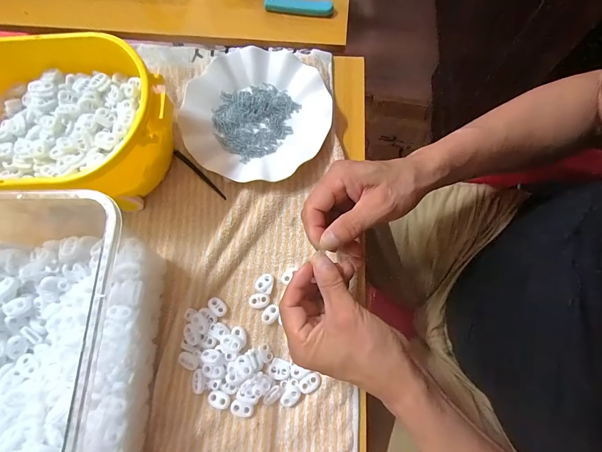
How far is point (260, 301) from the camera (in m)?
0.329
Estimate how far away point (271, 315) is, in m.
0.326
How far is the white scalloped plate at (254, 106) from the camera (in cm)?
38.8
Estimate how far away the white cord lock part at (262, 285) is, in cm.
33.8
